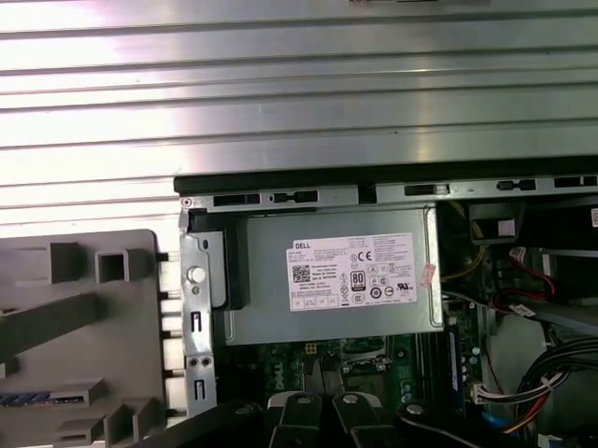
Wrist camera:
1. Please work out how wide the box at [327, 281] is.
7.6 cm
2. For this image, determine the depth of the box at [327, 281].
22.4 cm
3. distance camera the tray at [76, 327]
34.0 cm
